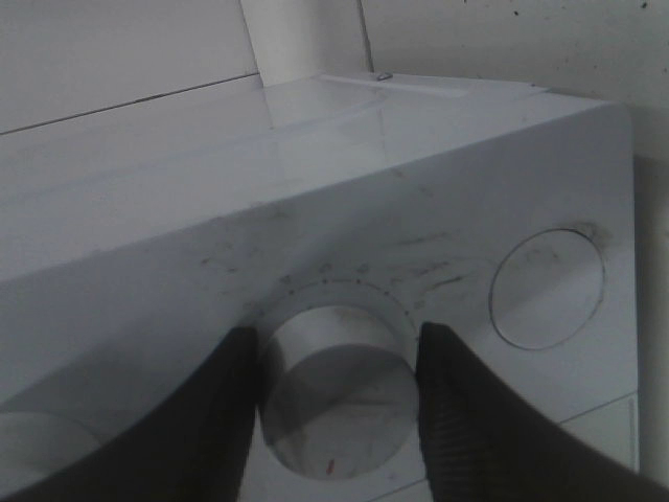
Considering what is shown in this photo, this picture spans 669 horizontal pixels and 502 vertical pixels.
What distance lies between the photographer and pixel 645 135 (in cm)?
15.7

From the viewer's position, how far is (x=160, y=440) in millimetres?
74

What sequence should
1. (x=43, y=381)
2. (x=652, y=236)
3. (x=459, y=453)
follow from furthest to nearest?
(x=652, y=236)
(x=43, y=381)
(x=459, y=453)

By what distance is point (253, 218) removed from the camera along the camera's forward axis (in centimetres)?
11.9

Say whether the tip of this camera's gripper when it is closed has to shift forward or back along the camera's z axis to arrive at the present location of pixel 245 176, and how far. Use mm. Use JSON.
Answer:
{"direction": "forward", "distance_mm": 23}

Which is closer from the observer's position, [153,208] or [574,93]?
[153,208]

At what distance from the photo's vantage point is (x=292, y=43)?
59.5cm

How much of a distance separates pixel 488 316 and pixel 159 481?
4.01 inches

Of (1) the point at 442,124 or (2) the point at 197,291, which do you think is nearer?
(2) the point at 197,291

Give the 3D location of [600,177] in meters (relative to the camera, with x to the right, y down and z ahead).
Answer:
(0.071, -0.014, 0.140)

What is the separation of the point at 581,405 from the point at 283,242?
4.31 inches

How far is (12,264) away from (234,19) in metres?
0.83

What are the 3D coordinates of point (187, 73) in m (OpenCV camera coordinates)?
(-0.241, -0.258, 0.865)

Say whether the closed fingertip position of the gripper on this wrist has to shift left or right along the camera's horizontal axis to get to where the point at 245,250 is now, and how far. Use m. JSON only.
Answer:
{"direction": "left", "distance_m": 0.021}

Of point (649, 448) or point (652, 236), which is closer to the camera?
point (652, 236)

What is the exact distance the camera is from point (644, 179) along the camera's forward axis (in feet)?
0.53

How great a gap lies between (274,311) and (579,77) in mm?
131

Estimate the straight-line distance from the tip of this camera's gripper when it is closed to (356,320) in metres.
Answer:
0.01

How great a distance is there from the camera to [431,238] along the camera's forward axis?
0.433ft

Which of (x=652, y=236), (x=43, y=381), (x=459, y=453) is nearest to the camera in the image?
(x=459, y=453)

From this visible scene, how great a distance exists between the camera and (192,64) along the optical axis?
2.829 ft

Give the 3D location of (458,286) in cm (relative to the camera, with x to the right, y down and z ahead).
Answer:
(3.3, 1.5, 13.8)

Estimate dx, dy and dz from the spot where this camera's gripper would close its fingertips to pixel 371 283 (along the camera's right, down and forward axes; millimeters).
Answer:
(9, -18, 10)

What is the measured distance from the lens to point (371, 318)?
0.412 ft

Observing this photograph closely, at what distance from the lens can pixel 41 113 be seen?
823 mm

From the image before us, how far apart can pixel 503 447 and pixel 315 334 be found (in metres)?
0.05

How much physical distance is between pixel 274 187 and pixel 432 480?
0.07m
